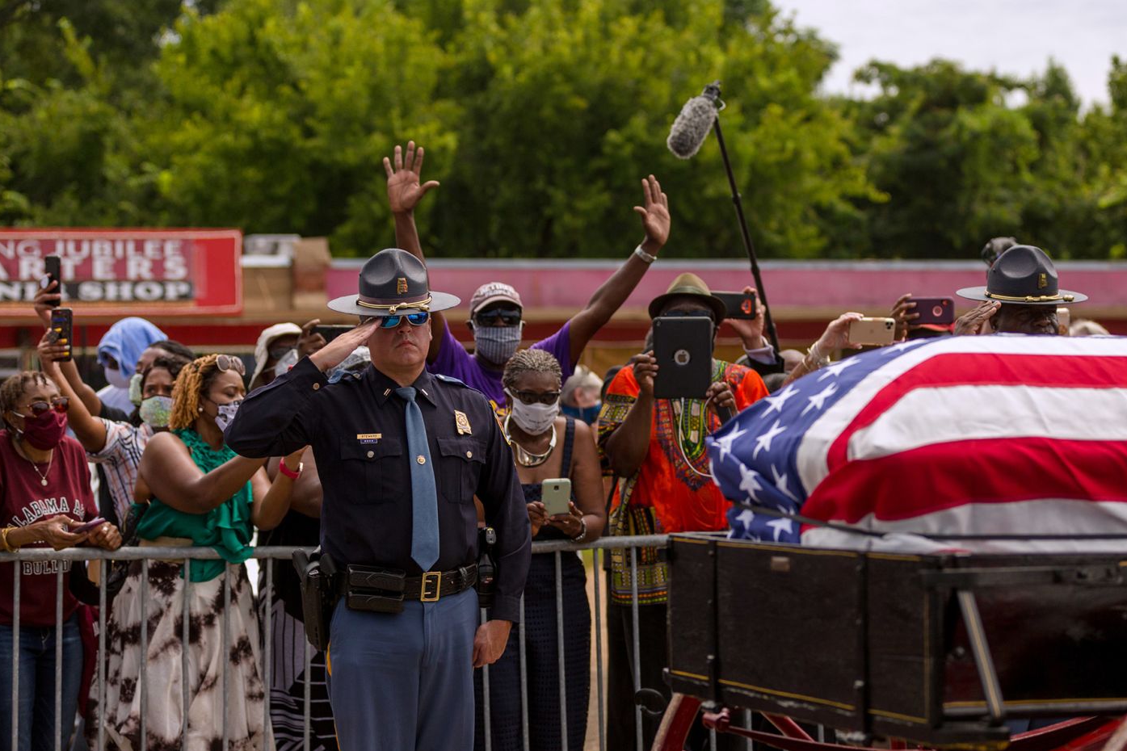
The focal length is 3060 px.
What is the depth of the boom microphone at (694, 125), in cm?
1427.3
